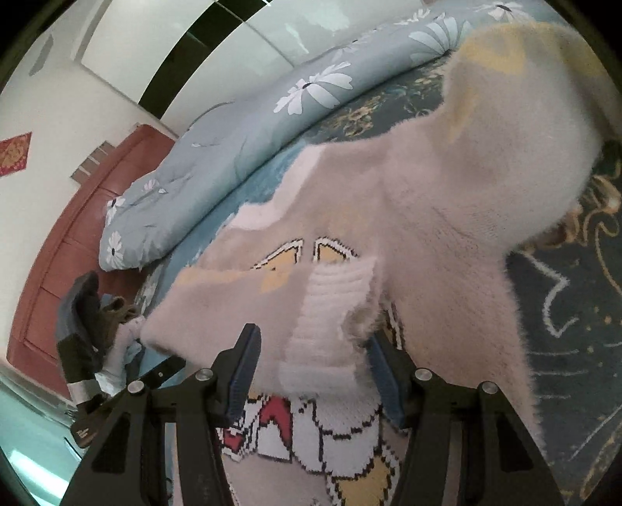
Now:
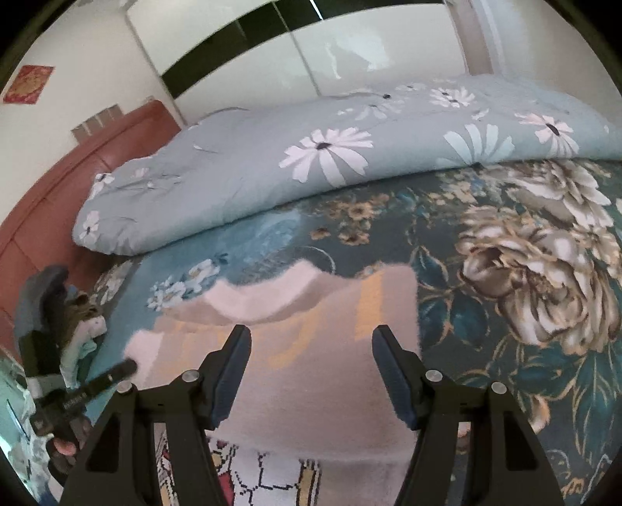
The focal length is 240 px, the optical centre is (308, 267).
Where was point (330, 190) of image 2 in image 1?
[327, 114]
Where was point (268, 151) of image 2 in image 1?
[262, 112]
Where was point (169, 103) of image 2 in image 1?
[156, 124]
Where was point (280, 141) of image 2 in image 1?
[270, 100]
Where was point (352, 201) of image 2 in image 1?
[349, 112]
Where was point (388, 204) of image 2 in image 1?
[382, 100]
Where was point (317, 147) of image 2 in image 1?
[303, 87]
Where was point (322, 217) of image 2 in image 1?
[326, 132]
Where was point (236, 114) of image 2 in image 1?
[223, 108]
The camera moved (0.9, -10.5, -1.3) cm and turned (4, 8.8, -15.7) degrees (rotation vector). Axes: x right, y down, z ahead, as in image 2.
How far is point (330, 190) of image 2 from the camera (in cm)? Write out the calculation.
In image 1: (327, 114)
Lens distortion: too large to triangulate
Depth by eye ~ 41.5 cm
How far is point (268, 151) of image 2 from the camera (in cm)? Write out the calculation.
In image 1: (262, 112)
Lens distortion: too large to triangulate
Depth by eye ~ 55.1 cm
